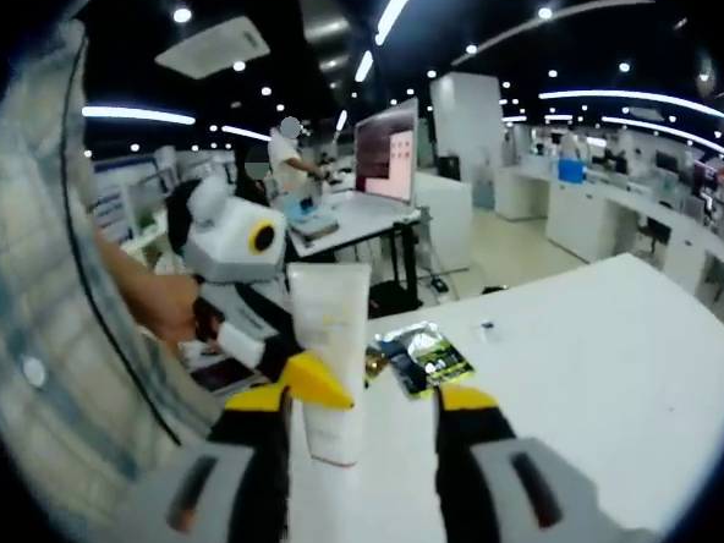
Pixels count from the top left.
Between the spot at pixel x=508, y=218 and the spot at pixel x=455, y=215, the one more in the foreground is the spot at pixel x=455, y=215.
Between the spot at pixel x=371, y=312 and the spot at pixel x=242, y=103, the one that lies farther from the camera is the spot at pixel x=242, y=103.
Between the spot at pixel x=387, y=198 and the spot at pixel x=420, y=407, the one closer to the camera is the spot at pixel x=420, y=407.
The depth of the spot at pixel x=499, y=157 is 11.0 ft.
